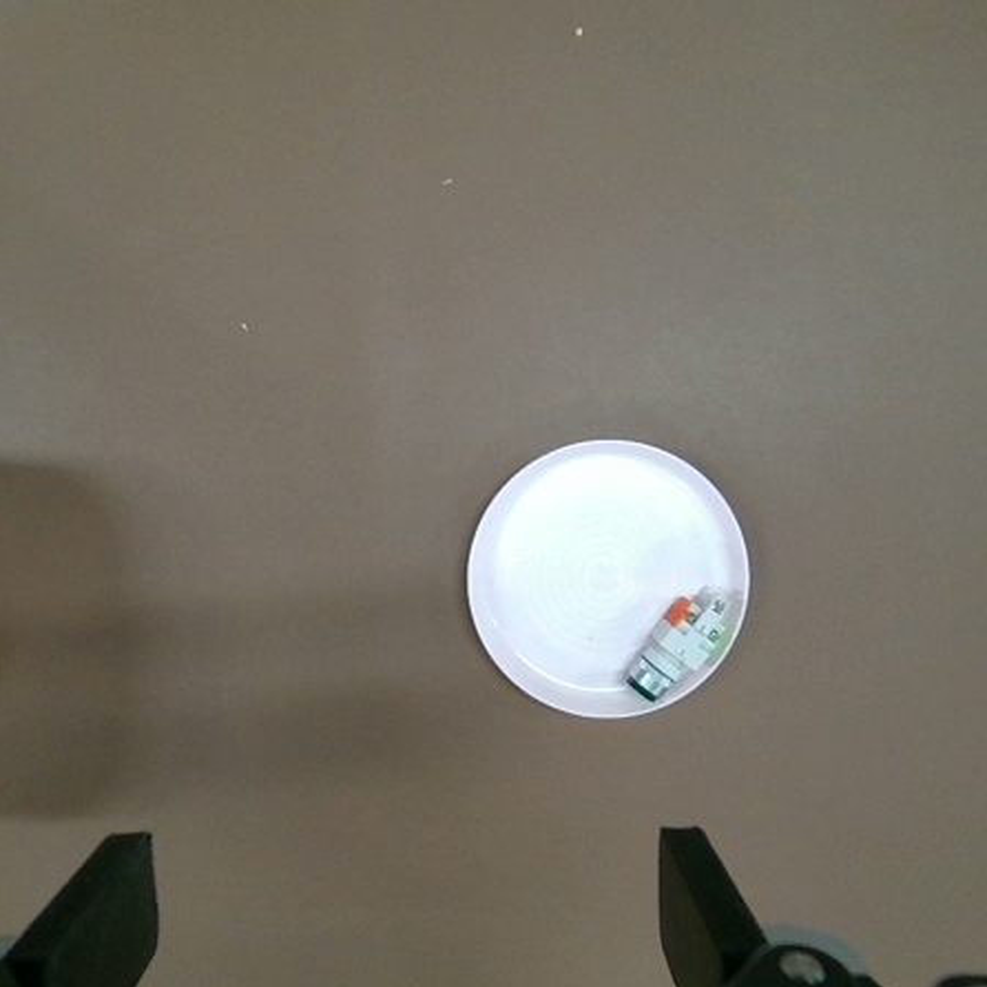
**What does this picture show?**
A top-down view of a round, pale dish on a brown surface, holding a small part with a metallic end, with dark gripper fingers at the bottom edge.

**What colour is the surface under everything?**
The surface is brown.

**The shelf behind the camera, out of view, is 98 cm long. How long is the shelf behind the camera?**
98 cm

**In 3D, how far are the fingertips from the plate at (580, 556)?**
16.8 in.

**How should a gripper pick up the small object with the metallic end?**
Gently, gripping across its narrow body.

